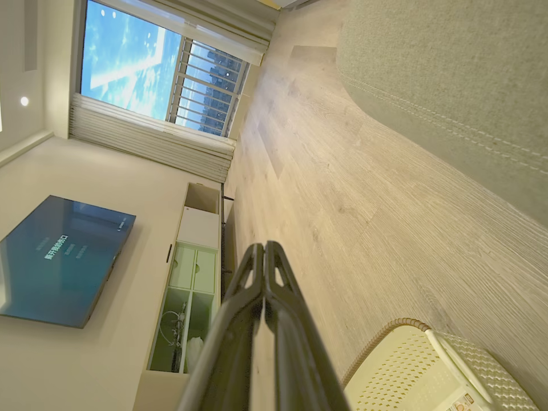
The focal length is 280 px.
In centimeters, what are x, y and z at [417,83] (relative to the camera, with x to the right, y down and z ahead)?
(14.3, -12.2, 28.7)

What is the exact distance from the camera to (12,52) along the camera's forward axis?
2589 mm

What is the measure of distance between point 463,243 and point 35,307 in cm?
194.5

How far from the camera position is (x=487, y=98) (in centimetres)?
21.8

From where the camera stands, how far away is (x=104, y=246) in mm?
2063

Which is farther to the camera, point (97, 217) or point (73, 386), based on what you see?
point (97, 217)

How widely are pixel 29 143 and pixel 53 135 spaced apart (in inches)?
18.27

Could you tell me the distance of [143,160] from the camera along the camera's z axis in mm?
3673

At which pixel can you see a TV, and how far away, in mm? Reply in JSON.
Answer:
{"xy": [41, 260], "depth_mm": 1718}

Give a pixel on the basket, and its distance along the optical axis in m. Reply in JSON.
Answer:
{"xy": [412, 366], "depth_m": 0.494}

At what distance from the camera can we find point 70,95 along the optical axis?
324.6cm

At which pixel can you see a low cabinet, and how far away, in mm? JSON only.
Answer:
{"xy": [189, 280], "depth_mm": 1718}

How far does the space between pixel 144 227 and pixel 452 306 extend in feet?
8.144

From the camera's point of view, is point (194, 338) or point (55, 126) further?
point (55, 126)

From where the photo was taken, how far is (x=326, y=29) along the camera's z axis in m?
1.538

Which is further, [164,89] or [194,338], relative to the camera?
[164,89]

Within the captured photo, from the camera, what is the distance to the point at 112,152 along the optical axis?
3536 millimetres

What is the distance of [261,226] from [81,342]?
1179mm

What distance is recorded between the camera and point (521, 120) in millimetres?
197

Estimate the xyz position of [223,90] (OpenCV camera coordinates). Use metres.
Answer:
(-0.659, -1.493, 3.670)
